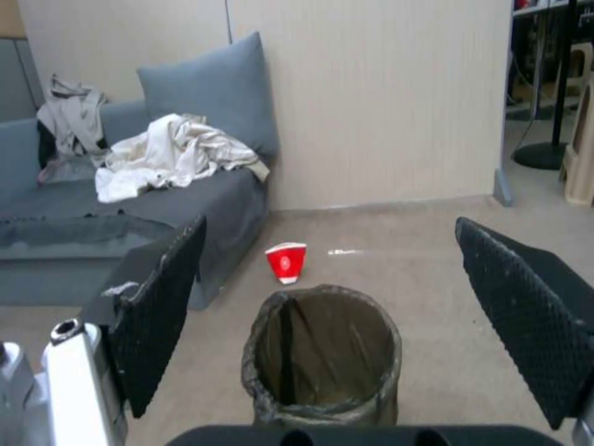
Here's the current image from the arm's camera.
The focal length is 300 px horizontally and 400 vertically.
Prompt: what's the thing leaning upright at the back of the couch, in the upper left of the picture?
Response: it's a blue-grey cushion.

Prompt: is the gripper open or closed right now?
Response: it's open

Prompt: distance camera the can at column 321, row 354
Use m.
Response: 0.62

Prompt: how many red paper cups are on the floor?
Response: there's one.

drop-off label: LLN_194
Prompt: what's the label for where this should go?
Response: LLN_194

Prompt: Tell me which of point column 249, row 298 and point column 216, row 119 is more distant from the lens.
Response: point column 216, row 119

